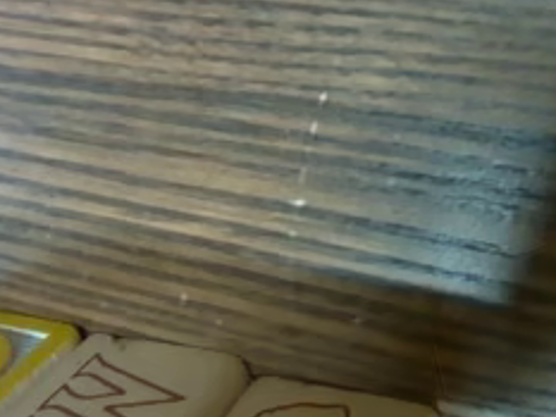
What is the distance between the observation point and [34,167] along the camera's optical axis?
0.118 m

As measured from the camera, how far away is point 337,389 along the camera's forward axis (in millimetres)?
111

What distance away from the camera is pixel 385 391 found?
0.108 meters

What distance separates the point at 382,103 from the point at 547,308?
0.031m

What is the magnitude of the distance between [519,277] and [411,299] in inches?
0.59

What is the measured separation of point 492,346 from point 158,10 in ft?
0.185

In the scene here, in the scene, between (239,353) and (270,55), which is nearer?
(270,55)

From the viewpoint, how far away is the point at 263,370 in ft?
0.384

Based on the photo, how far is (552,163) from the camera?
0.260 feet

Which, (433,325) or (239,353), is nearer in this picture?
(433,325)

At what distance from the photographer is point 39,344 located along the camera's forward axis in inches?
5.08

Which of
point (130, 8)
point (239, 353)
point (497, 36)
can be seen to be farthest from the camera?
point (239, 353)

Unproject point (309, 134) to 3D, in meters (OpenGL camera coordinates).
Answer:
(0.004, 0.008, -0.093)

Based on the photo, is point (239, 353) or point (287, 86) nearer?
point (287, 86)

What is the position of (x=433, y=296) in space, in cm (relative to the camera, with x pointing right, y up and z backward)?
(1.9, -1.1, -9.5)

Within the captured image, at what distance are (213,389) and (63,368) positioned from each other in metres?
0.025

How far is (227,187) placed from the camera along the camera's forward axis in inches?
4.04

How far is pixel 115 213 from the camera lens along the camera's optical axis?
0.115 meters

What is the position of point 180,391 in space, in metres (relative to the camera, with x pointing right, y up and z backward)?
(-0.014, -0.027, -0.114)

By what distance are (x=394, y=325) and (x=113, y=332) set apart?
50 mm

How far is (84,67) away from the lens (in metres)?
0.104

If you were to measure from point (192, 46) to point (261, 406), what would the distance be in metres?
0.050

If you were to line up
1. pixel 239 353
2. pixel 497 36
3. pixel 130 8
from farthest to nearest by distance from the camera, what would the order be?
pixel 239 353, pixel 130 8, pixel 497 36
